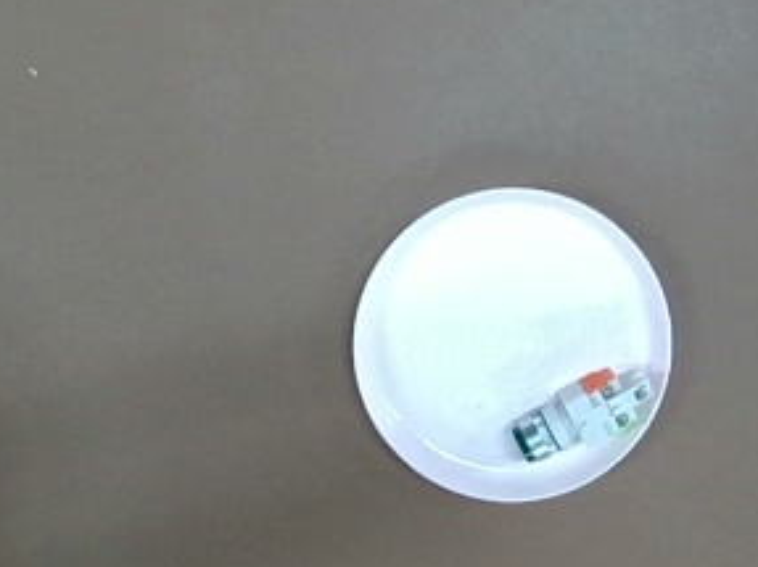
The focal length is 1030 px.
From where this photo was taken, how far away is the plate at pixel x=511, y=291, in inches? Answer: 23.7
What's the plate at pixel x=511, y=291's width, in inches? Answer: 7.3
